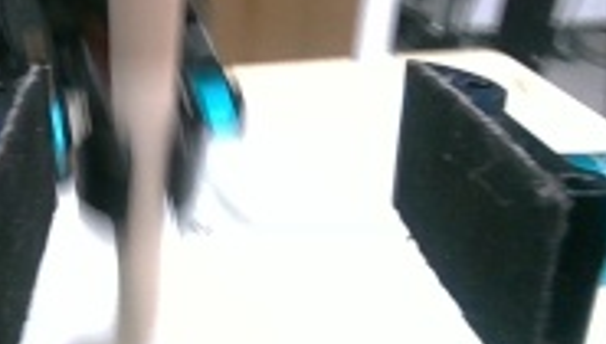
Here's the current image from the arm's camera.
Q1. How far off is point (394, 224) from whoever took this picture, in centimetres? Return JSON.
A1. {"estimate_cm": 48.0}

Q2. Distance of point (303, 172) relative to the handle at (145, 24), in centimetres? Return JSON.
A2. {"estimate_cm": 39.2}

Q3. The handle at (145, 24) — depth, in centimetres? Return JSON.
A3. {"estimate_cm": 12.5}

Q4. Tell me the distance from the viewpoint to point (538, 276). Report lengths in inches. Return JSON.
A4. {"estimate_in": 3.0}

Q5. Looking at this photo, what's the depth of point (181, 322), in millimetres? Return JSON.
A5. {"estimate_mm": 392}

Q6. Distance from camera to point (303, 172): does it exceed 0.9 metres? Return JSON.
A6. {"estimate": false}

